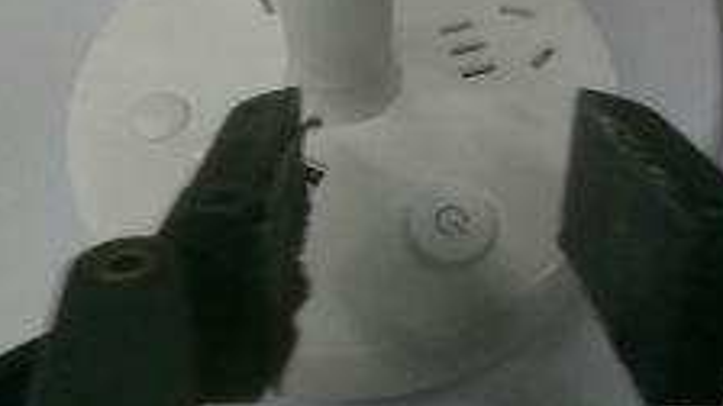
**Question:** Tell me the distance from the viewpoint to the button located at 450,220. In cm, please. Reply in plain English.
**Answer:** Somewhere near 12.8 centimeters.

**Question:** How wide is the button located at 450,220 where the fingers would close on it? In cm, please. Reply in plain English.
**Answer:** My estimate is 1.6 centimeters.

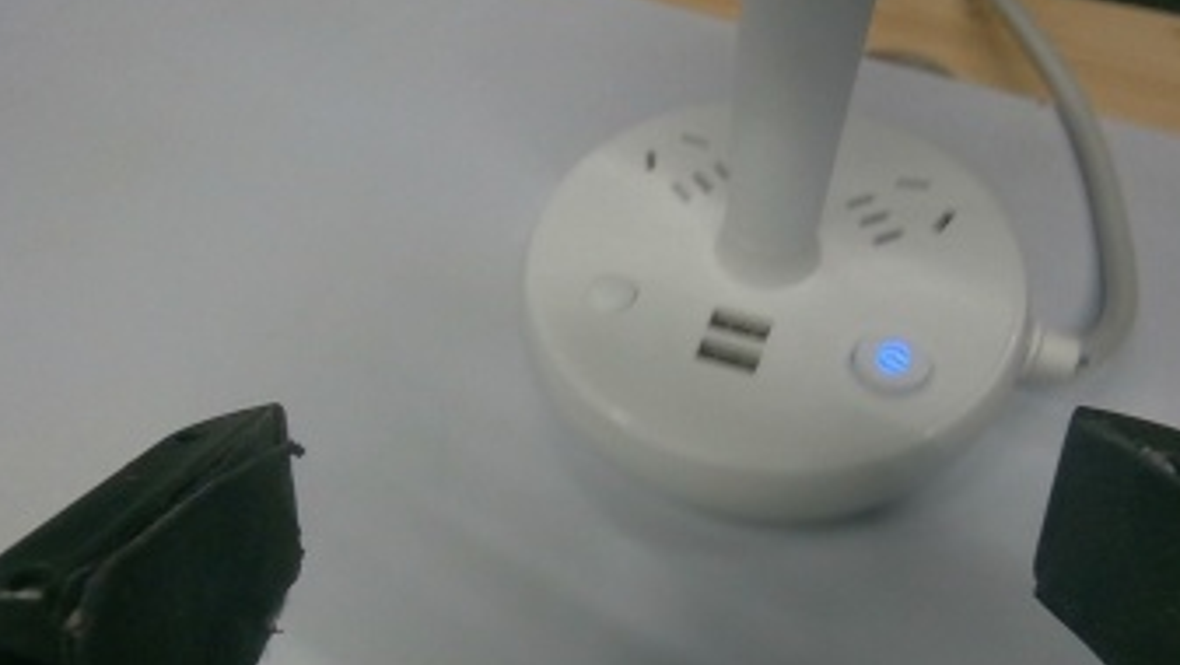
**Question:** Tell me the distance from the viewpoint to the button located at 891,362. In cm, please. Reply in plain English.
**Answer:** Somewhere near 16.0 centimeters.

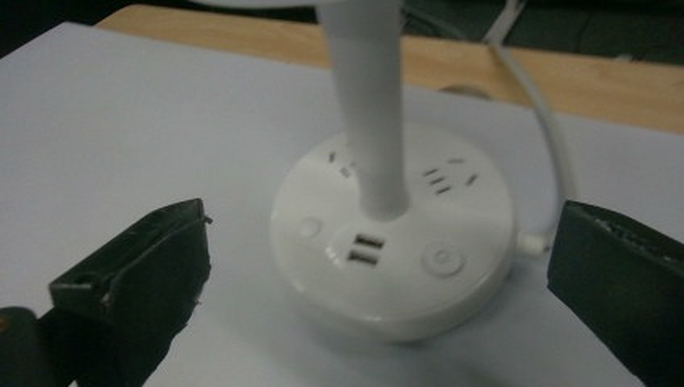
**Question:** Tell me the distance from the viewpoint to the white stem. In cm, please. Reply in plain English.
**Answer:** Somewhere near 9.4 centimeters.

